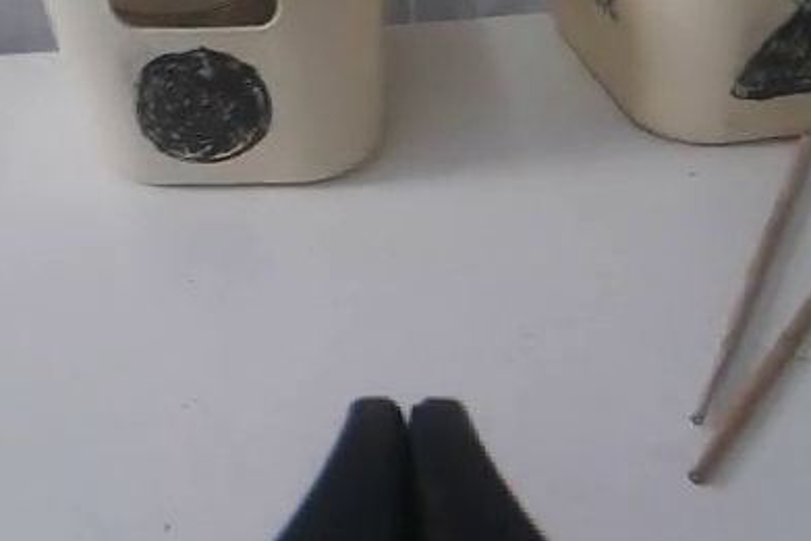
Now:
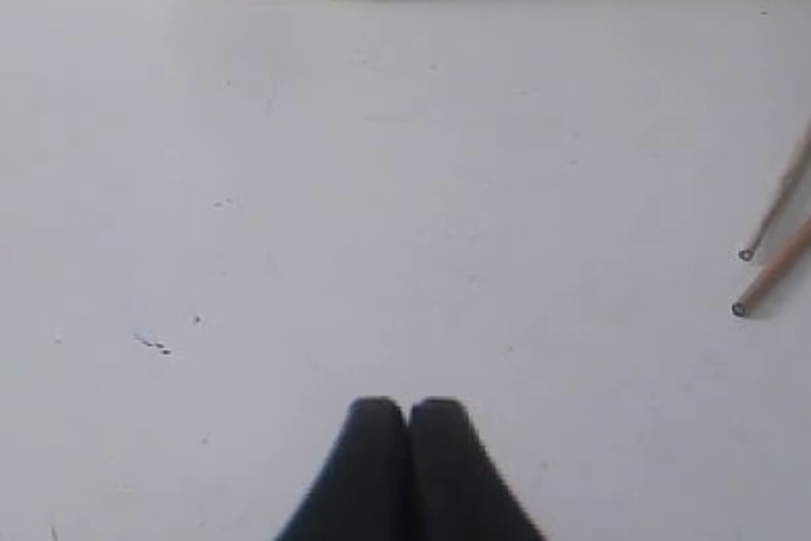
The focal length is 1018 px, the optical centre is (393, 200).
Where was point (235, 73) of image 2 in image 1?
[194, 273]
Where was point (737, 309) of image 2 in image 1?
[693, 477]
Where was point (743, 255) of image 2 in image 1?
[694, 420]
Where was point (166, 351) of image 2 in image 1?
out of view
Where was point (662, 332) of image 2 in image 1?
[622, 507]
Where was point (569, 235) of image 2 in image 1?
[525, 412]
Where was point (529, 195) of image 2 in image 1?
[485, 374]
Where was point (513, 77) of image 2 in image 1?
[461, 256]
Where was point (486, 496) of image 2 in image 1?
on the gripper
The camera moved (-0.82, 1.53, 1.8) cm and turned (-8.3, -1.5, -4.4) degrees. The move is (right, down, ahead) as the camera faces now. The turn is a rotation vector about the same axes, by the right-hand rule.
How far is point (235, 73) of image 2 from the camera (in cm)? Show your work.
Match in image 1: (194, 273)
Lens distortion: small
Without the rotation = (194, 273) rotated by (8.3, 1.5, 4.4) degrees = (222, 111)
Parallax in y = 111 − 73 = 38 px
Pixels from centre = 111 − 200 = -89 px
Depth = (focal length × move down − pixels from centre × move ahead) ÷ parallax = (1018 × 1.53 − (-89) × 1.8) ÷ 38 = (1557.54 − (-160.2)) ÷ 38 = 1717.74 ÷ 38 = 45.2 cm
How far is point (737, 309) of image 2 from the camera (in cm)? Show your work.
Match in image 1: (693, 477)
Lens distortion: small
Without the rotation = (693, 477) rotated by (8.3, 1.5, 4.4) degrees = (697, 348)
Parallax in x = 697 − 737 = -40 px
Pixels from centre = 697 − 393 = 304 px
Depth = (focal length × move right − pixels from centre × move ahead) ÷ parallax = (1018 × (-0.82) − 304 × 1.8) ÷ (-40) = (-834.76 − 547.2) ÷ (-40) = -1381.96 ÷ (-40) = 34.5 cm
